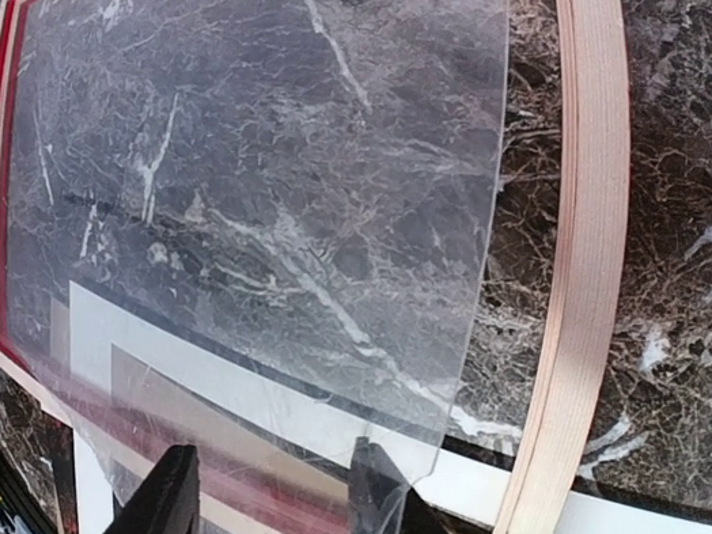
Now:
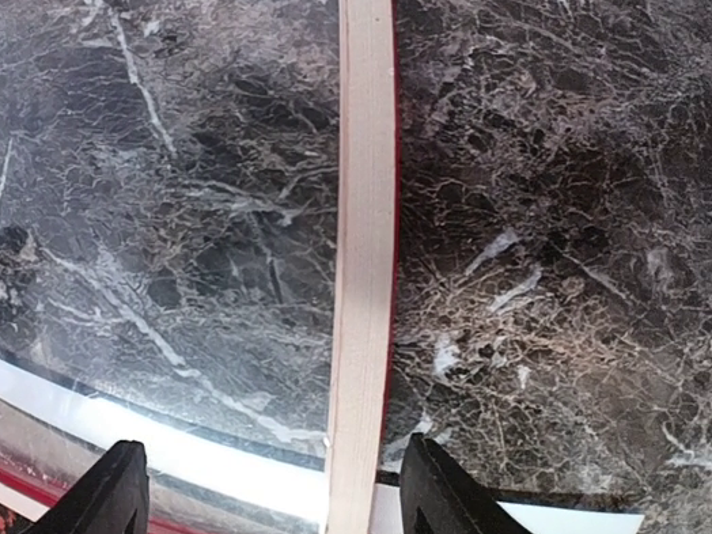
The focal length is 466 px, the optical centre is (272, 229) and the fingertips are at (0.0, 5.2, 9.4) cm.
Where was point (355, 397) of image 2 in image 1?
[567, 391]
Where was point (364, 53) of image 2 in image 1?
[589, 1]
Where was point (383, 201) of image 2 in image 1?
[617, 168]
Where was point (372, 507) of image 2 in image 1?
[560, 517]
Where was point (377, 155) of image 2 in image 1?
[609, 115]
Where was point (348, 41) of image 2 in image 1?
out of view
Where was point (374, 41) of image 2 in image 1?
out of view
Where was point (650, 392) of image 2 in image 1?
out of view
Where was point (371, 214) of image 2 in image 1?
[604, 181]
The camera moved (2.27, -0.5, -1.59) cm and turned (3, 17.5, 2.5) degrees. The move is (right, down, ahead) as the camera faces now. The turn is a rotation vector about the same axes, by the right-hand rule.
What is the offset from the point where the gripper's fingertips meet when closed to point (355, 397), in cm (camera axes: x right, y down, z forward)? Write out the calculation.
Match in image 1: (567, 391)
Lens distortion: too large to triangulate
Depth ≈ 14.0 cm
Right of the camera ≈ 2.6 cm
Down from the camera ≈ 5.3 cm
From the fingertips = (right, down, depth) − fingertips = (2.6, 5.3, 14.0) − (0.0, 5.2, 9.4) = (2.6, 0.1, 4.6) cm
Between the fingers? no
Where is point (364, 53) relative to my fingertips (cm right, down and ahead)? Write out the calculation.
Match in image 1: (589, 1)
Lens distortion: too large to triangulate
Depth ≈ 14.6 cm
Right of the camera ≈ 3.1 cm
Down from the camera ≈ -5.9 cm
From the fingertips = (right, down, depth) − fingertips = (3.1, -5.9, 14.6) − (0.0, 5.2, 9.4) = (3.1, -11.1, 5.2) cm
Between the fingers? no
